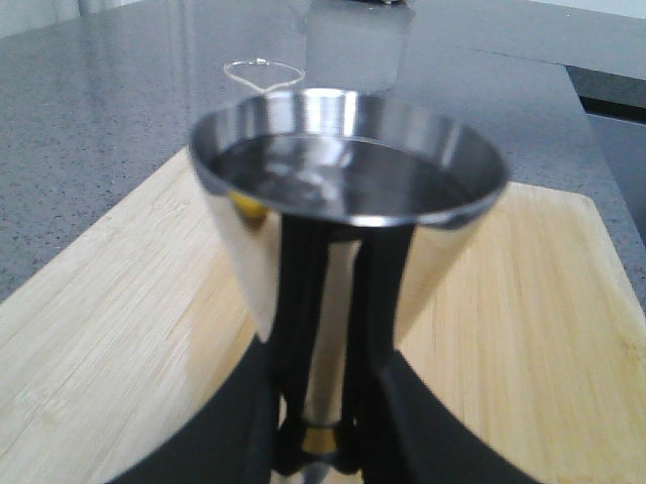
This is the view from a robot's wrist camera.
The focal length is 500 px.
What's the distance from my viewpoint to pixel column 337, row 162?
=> Somewhere near 4.2in.
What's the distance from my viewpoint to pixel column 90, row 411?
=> Somewhere near 6.8in.
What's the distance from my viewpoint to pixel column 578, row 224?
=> Somewhere near 12.2in.
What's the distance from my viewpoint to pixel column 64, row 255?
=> Somewhere near 9.3in.
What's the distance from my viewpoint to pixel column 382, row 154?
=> Somewhere near 4.2in.
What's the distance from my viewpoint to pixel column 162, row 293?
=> Somewhere near 8.8in.
